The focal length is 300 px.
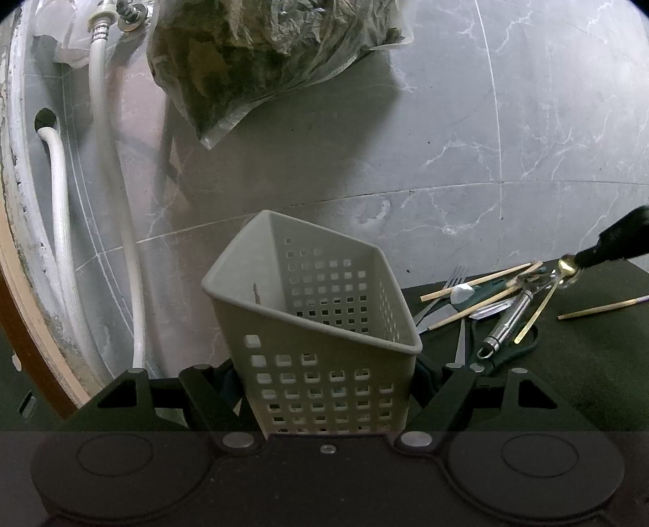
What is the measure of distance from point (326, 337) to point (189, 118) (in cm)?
21.8

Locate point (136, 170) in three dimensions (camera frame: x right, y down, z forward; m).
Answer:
(-0.250, -0.141, 0.325)

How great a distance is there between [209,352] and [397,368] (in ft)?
1.368

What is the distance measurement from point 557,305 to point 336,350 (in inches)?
14.48

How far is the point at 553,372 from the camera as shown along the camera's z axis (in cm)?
22.1

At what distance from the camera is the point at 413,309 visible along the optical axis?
0.367m

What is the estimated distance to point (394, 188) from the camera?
1.189 feet

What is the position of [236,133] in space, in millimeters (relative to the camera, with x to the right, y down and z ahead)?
(-105, -172, 321)

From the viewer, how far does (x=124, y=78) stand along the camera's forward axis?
0.265 meters

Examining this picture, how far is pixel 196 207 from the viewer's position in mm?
356

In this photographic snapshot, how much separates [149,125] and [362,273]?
32.9cm

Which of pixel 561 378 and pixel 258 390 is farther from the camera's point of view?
pixel 561 378

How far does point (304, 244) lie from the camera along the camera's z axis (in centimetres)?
19.3

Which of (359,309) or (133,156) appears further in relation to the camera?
(133,156)

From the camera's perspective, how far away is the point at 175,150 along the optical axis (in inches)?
12.62

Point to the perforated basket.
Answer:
(325, 324)

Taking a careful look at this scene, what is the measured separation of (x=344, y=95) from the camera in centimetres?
30.9

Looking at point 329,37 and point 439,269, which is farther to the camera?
point 439,269
